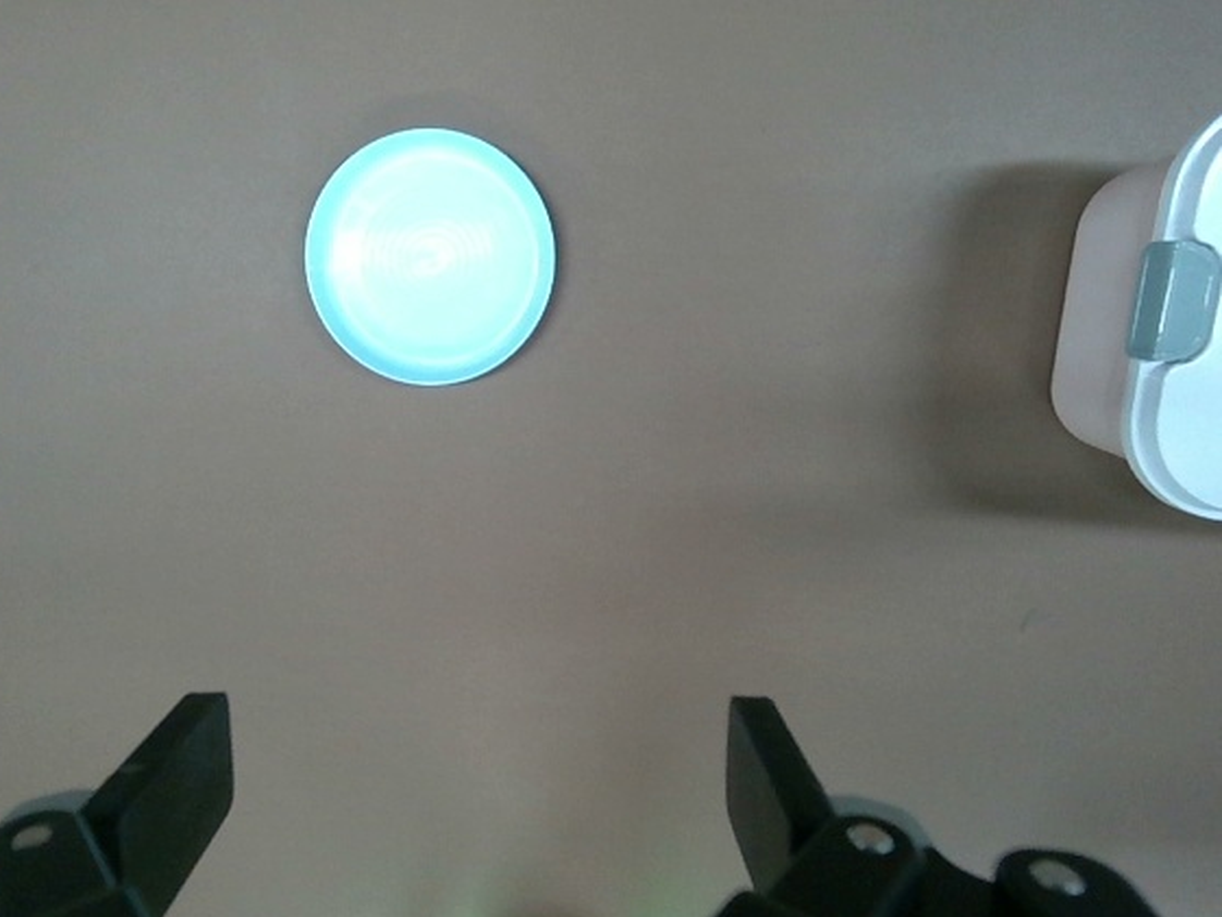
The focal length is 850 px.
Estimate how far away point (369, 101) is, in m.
0.623
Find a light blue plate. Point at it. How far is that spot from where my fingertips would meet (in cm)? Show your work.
Where the fingertips would meet: pixel (478, 744), depth ≈ 16.4 cm
Light blue plate: pixel (430, 236), depth ≈ 62.7 cm
Ahead = object depth - fingertip depth = 62.7 - 16.4 = 46.3 cm
Right of the fingertips ≈ -6.5 cm
Down from the fingertips ≈ -20.2 cm
Total distance = √(ahead² + right² + down²) = √(46.3² + (-6.5)² + (-20.2)²) = 50.9 cm
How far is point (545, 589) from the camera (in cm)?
66.7
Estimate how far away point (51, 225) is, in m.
0.654
